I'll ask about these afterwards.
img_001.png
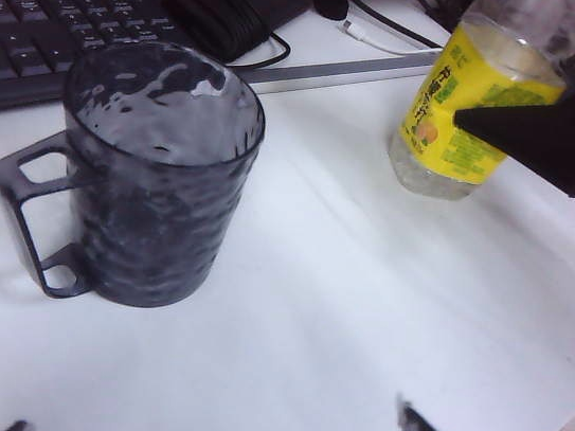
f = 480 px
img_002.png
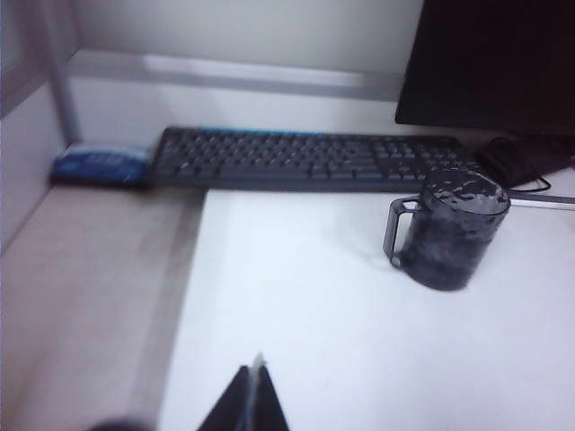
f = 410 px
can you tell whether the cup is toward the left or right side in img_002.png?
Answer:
right
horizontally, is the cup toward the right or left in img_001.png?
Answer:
left
